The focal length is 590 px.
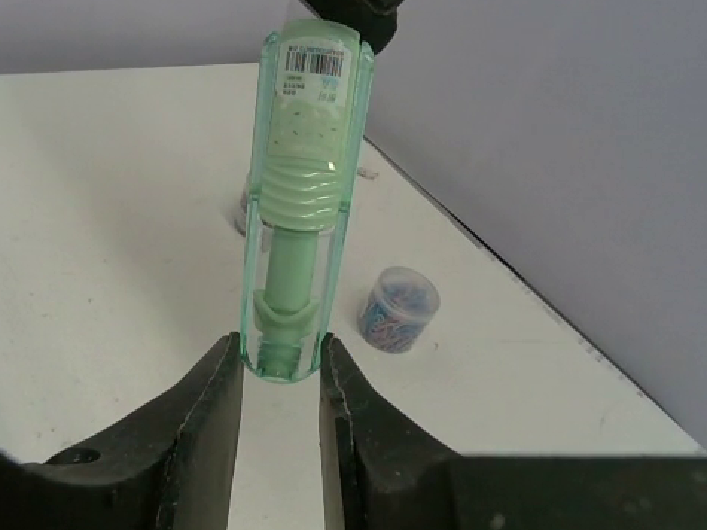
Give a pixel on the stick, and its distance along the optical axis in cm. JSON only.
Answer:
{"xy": [302, 174], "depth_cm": 13.5}

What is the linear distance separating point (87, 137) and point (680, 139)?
58.0 cm

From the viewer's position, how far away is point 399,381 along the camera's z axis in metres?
0.507

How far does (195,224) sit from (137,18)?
344mm

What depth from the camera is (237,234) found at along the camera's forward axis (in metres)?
0.567

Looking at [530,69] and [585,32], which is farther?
[530,69]

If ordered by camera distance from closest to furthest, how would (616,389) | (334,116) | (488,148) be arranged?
(334,116), (616,389), (488,148)

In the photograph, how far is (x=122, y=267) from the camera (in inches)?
19.05

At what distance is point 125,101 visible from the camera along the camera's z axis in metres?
0.663

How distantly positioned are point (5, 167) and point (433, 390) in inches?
17.40

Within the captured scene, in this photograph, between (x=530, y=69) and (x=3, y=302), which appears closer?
(x=3, y=302)

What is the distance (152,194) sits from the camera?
22.16 inches

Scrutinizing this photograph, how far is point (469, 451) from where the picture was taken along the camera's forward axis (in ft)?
1.572

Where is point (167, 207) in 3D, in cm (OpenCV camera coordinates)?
(-18.2, -5.6, 55.8)

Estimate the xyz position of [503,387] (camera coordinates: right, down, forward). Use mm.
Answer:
(138, 114, 548)

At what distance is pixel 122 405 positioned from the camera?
39.5 cm

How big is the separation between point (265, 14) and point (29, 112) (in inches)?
15.60

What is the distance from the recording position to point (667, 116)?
56.8cm
